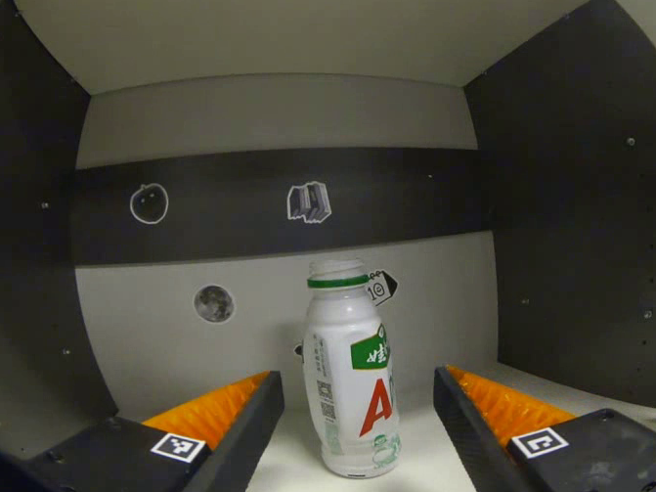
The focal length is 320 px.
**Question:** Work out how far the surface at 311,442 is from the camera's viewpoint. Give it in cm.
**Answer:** 25.4 cm

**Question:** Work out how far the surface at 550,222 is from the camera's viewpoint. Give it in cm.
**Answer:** 26.4 cm

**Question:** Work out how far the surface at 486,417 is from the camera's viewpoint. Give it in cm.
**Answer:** 9.2 cm

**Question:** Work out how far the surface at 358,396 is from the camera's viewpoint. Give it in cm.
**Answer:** 17.8 cm

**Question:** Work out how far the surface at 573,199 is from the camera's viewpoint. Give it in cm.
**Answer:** 23.1 cm

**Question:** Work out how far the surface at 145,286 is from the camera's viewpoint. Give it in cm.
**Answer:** 29.5 cm

